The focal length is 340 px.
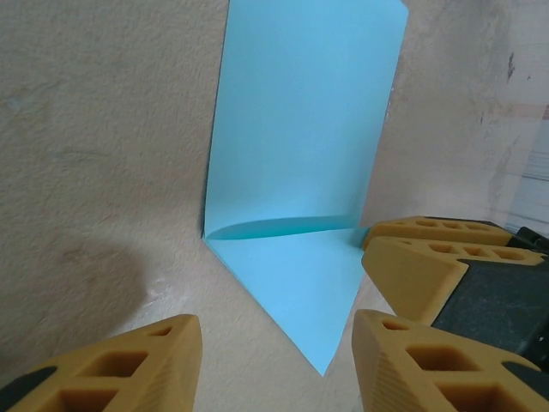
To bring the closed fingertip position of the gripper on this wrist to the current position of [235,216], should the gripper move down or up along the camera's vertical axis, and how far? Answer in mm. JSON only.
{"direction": "up", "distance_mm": 30}

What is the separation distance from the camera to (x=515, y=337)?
119 millimetres

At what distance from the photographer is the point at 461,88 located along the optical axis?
241 mm

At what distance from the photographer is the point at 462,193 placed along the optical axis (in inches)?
12.65

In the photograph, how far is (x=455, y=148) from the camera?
0.878ft

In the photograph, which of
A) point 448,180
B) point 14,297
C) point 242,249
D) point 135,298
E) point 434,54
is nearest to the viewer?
point 14,297

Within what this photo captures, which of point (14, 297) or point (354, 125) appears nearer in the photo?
point (14, 297)

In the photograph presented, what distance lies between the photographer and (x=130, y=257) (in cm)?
9.1

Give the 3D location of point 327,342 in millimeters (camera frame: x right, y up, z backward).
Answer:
(33, -81, -195)

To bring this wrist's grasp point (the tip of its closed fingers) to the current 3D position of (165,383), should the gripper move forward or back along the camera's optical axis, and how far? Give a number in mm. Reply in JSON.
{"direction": "back", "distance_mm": 27}

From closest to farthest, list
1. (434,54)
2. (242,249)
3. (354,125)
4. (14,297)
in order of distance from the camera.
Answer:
(14,297) < (242,249) < (354,125) < (434,54)

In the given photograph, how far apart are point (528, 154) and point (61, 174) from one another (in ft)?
2.284

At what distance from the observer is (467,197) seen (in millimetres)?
339

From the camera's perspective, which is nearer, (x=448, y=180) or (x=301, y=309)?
(x=301, y=309)

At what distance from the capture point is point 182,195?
97mm

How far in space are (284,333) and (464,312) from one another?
0.078 metres

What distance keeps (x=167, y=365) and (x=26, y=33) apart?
70 mm

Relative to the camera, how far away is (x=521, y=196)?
616 millimetres

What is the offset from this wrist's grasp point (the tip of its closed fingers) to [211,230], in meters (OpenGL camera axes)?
(-0.020, 0.026, -0.015)

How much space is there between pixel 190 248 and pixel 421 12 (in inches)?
6.41

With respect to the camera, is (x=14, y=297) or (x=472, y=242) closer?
(x=14, y=297)

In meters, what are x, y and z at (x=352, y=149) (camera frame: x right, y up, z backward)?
(0.038, 0.025, -0.157)

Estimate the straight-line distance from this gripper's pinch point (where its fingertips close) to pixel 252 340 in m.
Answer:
0.055

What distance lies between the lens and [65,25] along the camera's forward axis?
67mm

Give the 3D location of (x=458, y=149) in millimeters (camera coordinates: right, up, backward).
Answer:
(155, 45, -274)

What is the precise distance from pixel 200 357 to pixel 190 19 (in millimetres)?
92

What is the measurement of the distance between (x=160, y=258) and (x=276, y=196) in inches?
1.93
